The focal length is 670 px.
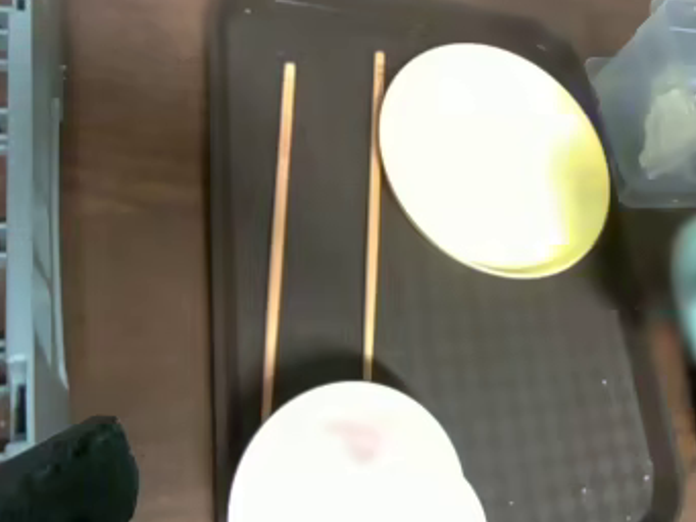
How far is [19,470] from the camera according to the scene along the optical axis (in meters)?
0.080

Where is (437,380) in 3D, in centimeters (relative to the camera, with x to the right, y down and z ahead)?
(5.7, 7.4, 41.6)

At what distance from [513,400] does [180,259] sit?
8.79 inches

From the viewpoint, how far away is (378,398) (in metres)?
0.358

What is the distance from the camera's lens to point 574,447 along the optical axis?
427 millimetres

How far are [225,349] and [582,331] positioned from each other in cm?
24.3

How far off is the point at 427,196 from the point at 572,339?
0.143 m

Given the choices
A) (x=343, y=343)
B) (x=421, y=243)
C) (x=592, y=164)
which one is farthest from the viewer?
(x=592, y=164)

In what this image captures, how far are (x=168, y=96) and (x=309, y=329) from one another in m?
0.170

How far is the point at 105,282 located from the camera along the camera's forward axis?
38.3 centimetres

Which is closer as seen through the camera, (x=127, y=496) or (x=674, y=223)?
(x=127, y=496)

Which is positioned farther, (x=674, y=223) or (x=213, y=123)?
(x=674, y=223)

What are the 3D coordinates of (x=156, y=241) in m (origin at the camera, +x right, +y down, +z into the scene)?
(-0.107, -0.012, 0.397)

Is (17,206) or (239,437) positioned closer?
(17,206)

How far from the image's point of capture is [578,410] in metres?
0.435

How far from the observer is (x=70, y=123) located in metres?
0.405

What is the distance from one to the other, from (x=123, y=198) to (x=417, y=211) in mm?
179

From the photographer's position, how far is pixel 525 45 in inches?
20.38

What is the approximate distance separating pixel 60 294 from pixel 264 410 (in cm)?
12.1

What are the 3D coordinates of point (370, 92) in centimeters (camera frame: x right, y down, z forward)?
(1.7, -11.9, 46.6)

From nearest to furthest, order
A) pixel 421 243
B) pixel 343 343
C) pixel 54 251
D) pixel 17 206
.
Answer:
pixel 17 206
pixel 54 251
pixel 343 343
pixel 421 243

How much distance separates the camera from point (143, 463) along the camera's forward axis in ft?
1.184

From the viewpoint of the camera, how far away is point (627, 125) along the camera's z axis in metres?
0.498
